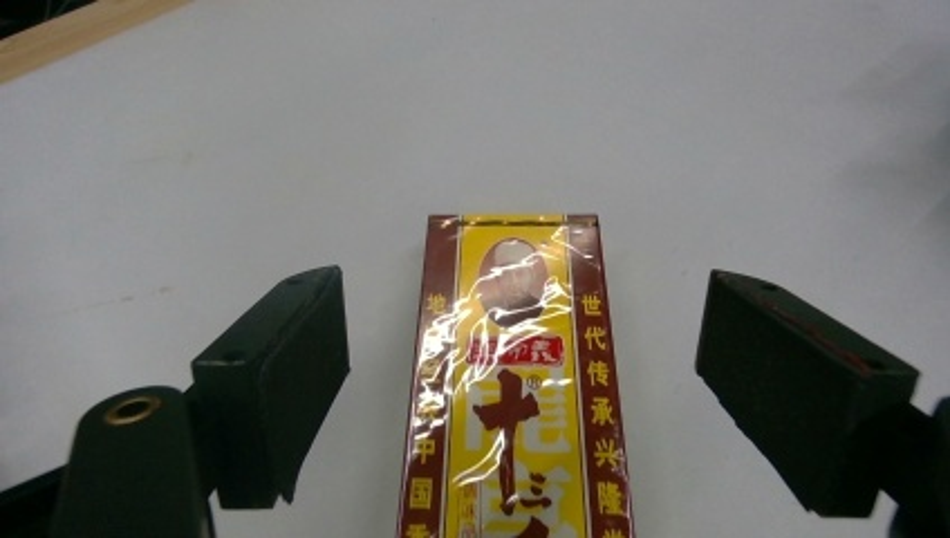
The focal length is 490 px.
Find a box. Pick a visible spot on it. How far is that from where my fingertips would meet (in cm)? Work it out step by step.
Where the fingertips would meet: at (516, 301), depth ~ 11.4 cm
Box: at (516, 453), depth ~ 12.6 cm
Forward = object depth - fingertip depth = 12.6 - 11.4 = 1.2 cm
Right of the fingertips ~ 0.1 cm
Down from the fingertips ~ 4.1 cm
Straight-line distance = sqrt(forward**2 + right**2 + down**2) = sqrt(1.2**2 + 0.1**2 + 4.1**2) = 4.3 cm
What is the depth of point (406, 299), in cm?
17.9
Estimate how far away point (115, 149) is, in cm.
22.7
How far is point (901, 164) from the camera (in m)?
0.201
